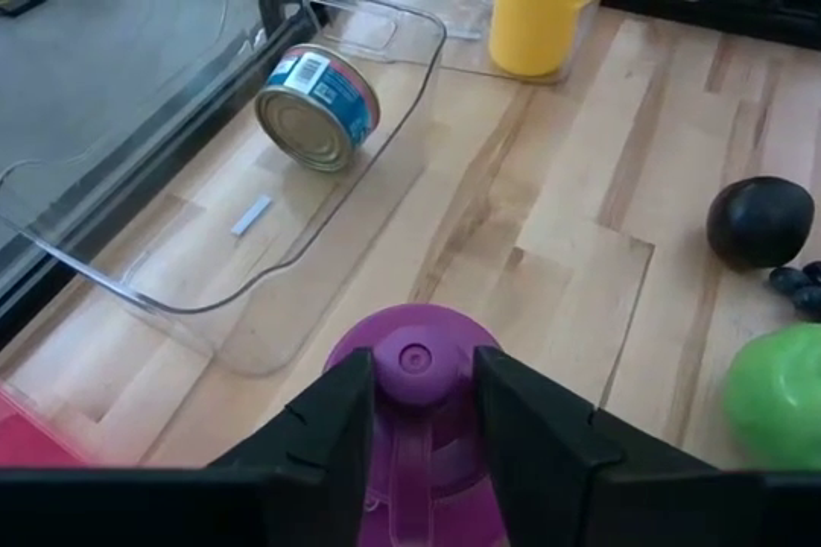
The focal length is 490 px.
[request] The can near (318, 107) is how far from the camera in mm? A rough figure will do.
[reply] 326 mm
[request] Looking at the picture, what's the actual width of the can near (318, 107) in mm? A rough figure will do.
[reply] 76 mm
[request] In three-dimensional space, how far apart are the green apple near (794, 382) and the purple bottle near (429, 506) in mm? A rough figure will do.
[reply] 219 mm
